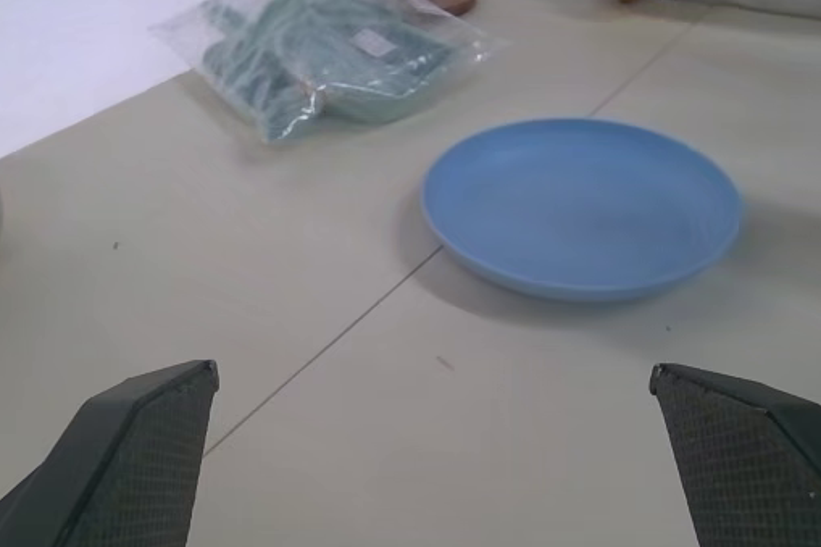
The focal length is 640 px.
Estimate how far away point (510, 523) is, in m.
0.27
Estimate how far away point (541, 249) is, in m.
0.39
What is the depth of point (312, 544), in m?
0.27
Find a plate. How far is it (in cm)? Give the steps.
Position in the image: (584, 208)
Edges: (423, 210), (742, 210)
Size in the image = 742 − 423 = 319 px
Actual size ≈ 19.0 cm
Distance from the camera = focal length × actual size / size in the image = 640 × 19.0 / 319 = 38.1 cm
